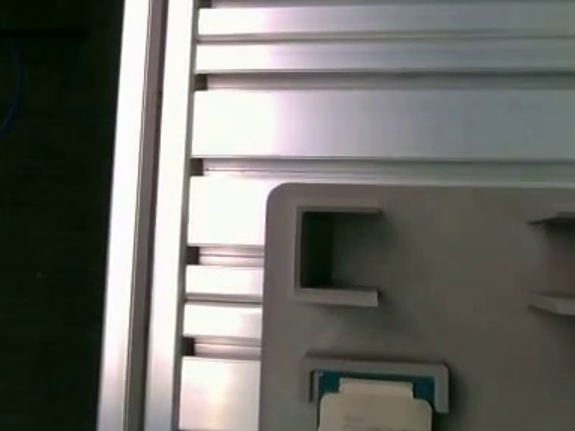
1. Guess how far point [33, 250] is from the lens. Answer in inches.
roughly 46.3 in
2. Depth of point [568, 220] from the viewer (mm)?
roughly 242 mm
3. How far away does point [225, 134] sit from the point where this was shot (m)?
roughly 0.269 m
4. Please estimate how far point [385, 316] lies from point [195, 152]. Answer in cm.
roughly 11.0 cm
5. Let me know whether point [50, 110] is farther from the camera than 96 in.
no
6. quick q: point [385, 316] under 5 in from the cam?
no
